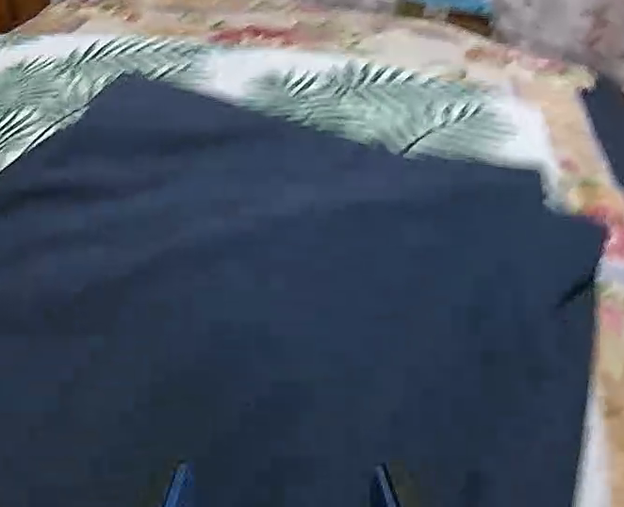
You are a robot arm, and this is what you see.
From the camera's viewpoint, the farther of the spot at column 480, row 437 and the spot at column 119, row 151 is the spot at column 119, row 151.
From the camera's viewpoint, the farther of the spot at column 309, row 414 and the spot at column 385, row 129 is the spot at column 385, row 129.
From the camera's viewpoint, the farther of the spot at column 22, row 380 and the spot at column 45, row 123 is the spot at column 45, row 123.
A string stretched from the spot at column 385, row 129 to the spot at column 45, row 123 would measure 21.4 centimeters.
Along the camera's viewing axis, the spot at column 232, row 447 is 16.3 centimeters out.
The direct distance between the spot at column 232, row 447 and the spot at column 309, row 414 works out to 2.5 centimeters.
